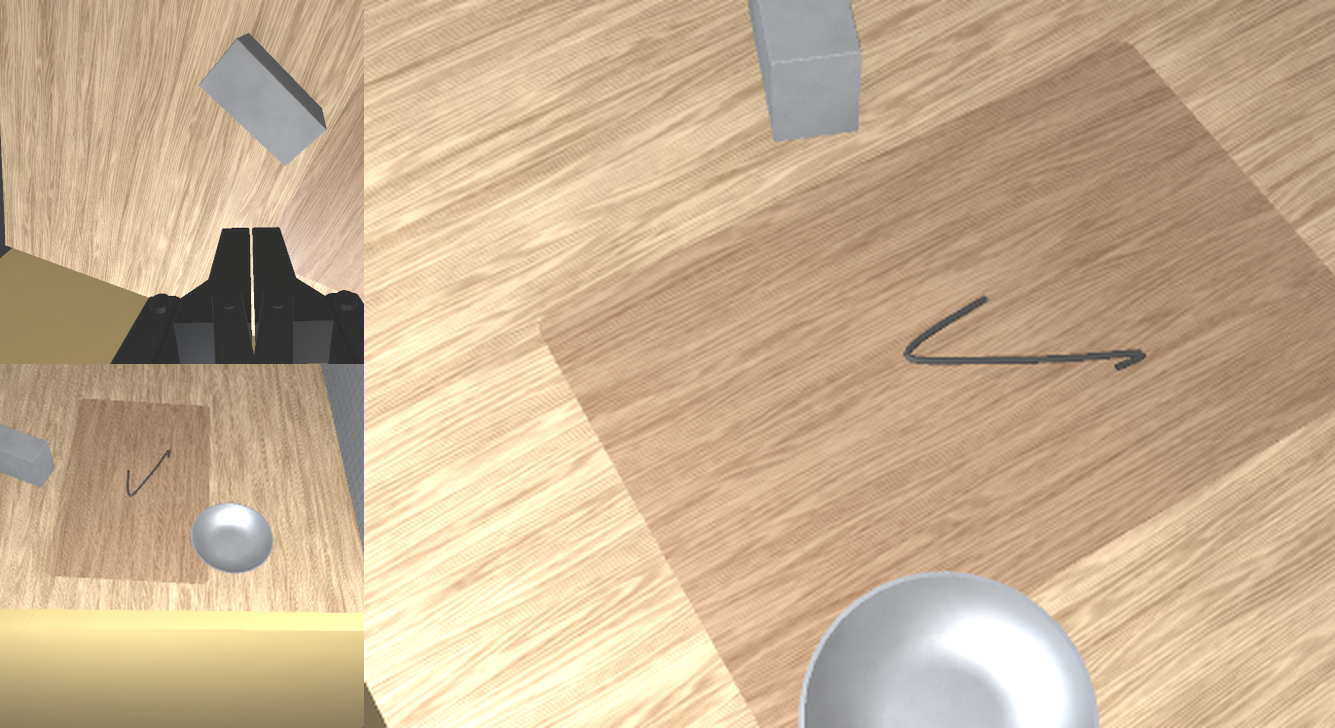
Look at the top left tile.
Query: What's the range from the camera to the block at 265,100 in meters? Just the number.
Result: 0.337
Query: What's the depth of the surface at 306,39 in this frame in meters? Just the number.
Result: 0.375
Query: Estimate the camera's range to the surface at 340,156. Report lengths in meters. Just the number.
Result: 0.422
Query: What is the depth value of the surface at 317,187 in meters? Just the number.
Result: 0.454
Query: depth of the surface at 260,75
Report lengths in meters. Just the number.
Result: 0.328
